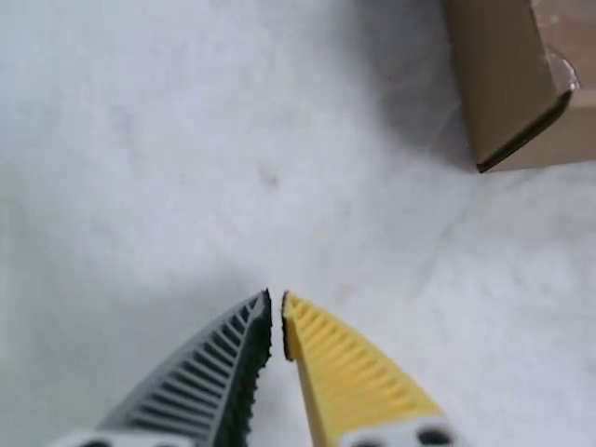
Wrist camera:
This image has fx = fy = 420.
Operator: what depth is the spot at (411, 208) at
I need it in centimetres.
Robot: The camera is 15.3 cm from the spot at (411, 208).
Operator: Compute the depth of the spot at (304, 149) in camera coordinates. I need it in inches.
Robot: Looks like 6.2 in.
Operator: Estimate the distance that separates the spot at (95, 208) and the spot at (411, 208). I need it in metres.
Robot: 0.114 m
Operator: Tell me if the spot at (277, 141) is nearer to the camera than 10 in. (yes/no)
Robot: Yes
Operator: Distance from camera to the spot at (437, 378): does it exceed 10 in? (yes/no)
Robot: No
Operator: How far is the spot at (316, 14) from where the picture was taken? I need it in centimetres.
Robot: 16.7 cm.
